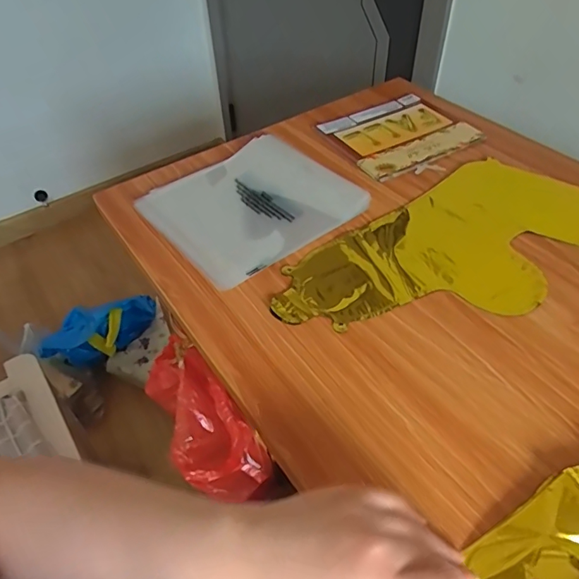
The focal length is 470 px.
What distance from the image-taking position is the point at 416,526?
0.30 meters

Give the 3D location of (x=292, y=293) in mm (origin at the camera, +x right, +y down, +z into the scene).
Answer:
(3, 4, 490)

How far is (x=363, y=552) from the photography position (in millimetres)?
266

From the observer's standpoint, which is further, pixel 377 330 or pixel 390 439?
pixel 377 330

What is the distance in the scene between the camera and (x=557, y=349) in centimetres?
43.6

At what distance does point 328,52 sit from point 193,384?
1.44 m

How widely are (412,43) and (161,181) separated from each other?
65.3cm

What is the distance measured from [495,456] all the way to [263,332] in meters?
0.22

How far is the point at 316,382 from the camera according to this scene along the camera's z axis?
0.41 metres

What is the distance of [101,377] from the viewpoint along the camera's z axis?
127.3 cm

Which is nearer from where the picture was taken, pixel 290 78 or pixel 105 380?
pixel 105 380

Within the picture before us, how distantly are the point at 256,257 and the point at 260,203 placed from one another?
98mm

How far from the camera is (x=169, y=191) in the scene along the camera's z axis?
60.4 cm

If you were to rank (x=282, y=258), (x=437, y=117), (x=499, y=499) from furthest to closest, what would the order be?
(x=437, y=117) → (x=282, y=258) → (x=499, y=499)

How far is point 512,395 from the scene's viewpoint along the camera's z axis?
1.334 ft

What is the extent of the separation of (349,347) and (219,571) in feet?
0.73

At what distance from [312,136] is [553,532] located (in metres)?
0.58

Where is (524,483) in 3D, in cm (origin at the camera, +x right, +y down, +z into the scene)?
(17.4, 14.4, 35.1)

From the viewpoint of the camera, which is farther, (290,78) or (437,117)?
(290,78)

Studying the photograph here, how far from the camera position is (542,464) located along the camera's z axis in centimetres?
35.9

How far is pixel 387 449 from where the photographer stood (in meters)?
0.38

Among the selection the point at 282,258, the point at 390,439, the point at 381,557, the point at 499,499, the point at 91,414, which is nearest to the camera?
the point at 381,557

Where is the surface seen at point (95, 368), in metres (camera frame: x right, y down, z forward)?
(-0.518, 0.212, 1.267)
